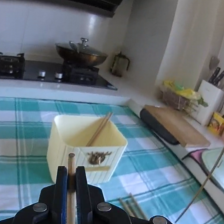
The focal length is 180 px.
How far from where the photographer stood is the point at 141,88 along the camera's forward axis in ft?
4.074

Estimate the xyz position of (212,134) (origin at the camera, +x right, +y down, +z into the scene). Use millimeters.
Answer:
(604, 115, 945)

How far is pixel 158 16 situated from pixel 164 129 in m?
0.793

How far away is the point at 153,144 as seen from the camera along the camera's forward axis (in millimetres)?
722

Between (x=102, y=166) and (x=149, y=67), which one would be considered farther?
(x=149, y=67)

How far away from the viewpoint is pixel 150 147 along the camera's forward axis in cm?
69.0

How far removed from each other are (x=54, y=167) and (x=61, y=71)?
759mm

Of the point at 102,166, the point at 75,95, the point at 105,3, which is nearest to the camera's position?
the point at 102,166

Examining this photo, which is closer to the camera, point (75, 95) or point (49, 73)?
point (75, 95)

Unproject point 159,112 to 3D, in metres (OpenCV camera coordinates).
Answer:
(0.230, 0.002, 0.852)

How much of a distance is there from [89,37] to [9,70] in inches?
27.41

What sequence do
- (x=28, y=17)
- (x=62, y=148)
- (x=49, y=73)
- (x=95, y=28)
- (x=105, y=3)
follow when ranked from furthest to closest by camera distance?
(x=95, y=28)
(x=105, y=3)
(x=28, y=17)
(x=49, y=73)
(x=62, y=148)

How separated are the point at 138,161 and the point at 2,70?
77.8cm

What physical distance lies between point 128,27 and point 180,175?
120.0 cm

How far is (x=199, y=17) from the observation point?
99.4 cm

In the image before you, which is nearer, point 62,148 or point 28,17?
point 62,148

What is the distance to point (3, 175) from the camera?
34.3cm

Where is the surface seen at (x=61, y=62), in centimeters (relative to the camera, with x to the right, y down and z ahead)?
(-36.7, -38.0, 127.2)

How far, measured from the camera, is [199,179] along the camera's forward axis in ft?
1.842

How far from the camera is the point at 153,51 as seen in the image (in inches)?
44.79

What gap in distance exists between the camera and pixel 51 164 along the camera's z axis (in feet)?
1.320

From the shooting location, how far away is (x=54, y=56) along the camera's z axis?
1232mm

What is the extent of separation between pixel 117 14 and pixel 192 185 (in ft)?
4.213
